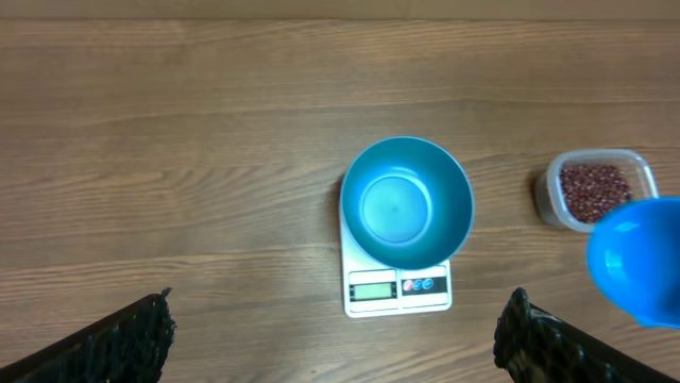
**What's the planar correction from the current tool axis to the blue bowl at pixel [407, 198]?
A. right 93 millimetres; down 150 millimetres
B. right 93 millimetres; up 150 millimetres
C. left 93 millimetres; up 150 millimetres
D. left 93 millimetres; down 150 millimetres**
A

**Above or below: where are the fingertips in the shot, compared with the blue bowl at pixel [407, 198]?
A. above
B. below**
B

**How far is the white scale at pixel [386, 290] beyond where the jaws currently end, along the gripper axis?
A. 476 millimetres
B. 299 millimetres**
B

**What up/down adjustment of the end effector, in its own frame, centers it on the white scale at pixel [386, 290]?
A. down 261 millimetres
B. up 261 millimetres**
A

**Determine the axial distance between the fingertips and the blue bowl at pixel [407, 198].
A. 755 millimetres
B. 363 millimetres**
B

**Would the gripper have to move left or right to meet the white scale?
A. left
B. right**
B

